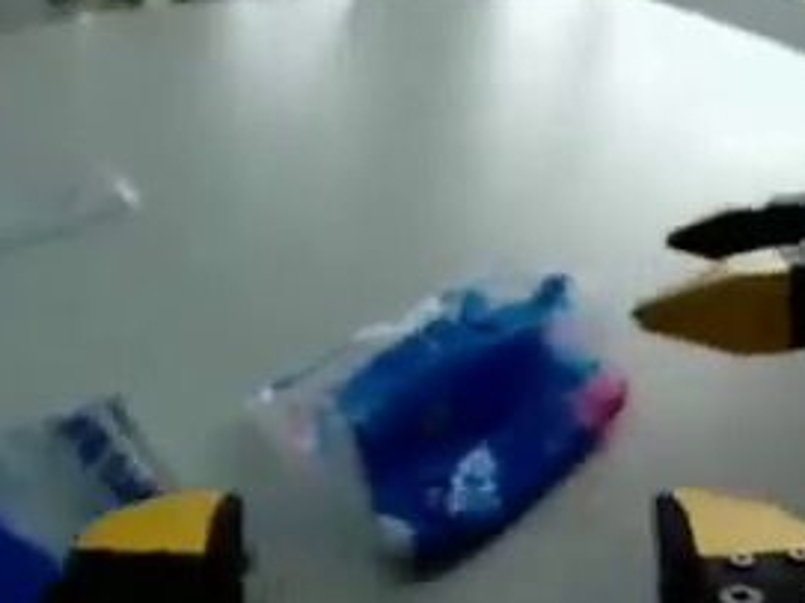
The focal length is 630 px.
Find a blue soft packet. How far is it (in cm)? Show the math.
Location: (455, 411)
Edges: (401, 321), (512, 518)
Apparent span = sqrt((512 - 401)^2 + (518 - 321)^2) = 226 px
Actual span ≈ 8.4 cm
Depth = focal length * actual span / apparent span = 630 * 8.4 / 226 = 23.4 cm
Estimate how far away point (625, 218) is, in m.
0.436
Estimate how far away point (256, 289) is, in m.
0.313
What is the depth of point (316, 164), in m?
0.445
